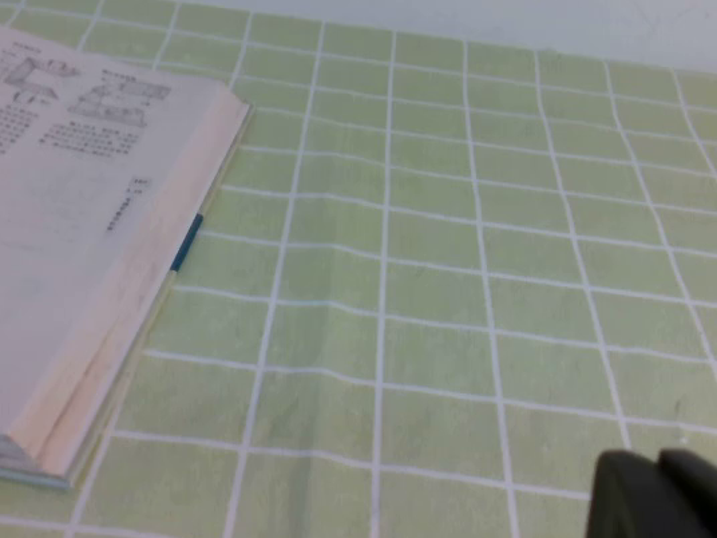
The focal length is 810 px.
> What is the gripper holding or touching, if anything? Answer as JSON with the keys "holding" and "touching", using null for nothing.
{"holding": null, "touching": null}
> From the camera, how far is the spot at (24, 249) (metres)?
roughly 0.326 m
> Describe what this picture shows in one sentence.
An open book with printed text and drawings lies at the left of a green surface with a white grid pattern, and part of a dark gripper shows in the bottom right corner.
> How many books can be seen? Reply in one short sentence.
There is one book.
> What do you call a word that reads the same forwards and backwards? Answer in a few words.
A palindrome
